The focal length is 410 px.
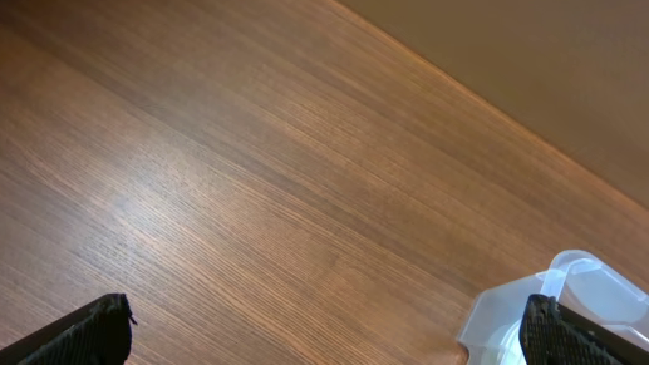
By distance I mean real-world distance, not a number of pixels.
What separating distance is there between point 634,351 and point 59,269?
0.418m

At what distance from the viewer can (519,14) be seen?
405 millimetres

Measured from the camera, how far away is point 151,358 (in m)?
0.358

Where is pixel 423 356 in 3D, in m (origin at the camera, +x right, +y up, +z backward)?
(0.098, -0.171, -0.404)

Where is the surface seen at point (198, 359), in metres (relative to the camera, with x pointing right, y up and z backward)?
(-0.111, -0.157, -0.365)

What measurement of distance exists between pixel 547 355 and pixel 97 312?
9.4 cm

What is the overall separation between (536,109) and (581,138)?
0.064m

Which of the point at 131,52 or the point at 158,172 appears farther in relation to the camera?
the point at 131,52

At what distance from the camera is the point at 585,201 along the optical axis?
1.645ft

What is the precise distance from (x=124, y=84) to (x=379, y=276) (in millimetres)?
338

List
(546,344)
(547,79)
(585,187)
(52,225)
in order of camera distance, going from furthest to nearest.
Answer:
(585,187) → (547,79) → (52,225) → (546,344)

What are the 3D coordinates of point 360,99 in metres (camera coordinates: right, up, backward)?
(0.044, 0.100, -0.487)

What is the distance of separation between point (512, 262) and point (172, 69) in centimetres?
43.8

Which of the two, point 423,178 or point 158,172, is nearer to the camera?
point 158,172

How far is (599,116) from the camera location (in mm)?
450

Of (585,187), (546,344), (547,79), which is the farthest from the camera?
(585,187)

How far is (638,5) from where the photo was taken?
1.112ft

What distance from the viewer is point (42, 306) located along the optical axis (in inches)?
13.95

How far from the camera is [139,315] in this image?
367 millimetres

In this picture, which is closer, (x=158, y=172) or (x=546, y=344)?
(x=546, y=344)

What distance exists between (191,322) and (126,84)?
258 millimetres

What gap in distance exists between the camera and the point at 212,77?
0.459 m

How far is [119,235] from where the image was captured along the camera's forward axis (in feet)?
1.264
